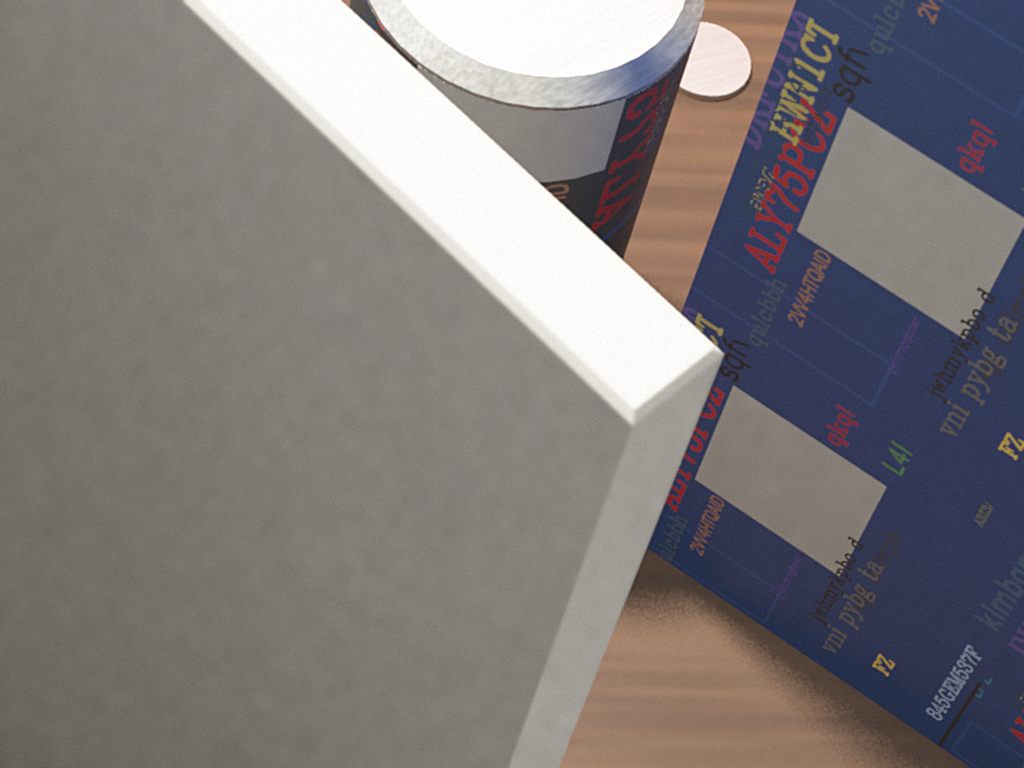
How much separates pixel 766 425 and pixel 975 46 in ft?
0.40

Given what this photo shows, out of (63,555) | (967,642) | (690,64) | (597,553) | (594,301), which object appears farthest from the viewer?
(690,64)

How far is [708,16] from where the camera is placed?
0.69m

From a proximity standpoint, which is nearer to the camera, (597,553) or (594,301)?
(594,301)

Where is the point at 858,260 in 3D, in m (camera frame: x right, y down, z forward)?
(0.061, -0.022, 0.500)

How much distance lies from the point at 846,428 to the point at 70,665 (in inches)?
6.13

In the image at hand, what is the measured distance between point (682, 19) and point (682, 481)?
0.336 feet

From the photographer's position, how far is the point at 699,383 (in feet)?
0.99

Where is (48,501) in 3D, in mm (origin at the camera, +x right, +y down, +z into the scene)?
(-71, 18, 436)

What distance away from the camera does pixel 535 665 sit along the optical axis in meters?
0.34

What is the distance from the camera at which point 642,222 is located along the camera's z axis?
654 mm

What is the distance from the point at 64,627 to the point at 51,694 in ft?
0.10

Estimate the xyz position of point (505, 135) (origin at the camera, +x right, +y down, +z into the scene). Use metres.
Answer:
(-0.001, -0.046, 0.524)

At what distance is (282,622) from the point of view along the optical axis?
0.39 metres

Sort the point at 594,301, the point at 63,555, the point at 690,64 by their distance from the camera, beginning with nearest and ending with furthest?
1. the point at 594,301
2. the point at 63,555
3. the point at 690,64

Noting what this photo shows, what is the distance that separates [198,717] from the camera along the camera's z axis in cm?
44.0

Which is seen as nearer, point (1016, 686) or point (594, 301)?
point (594, 301)

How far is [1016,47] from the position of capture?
0.44 meters

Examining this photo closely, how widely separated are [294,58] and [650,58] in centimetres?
21.9

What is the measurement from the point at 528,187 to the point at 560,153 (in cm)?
22.4

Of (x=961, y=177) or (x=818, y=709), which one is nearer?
(x=961, y=177)

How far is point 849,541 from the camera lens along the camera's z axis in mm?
561

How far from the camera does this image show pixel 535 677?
344 millimetres
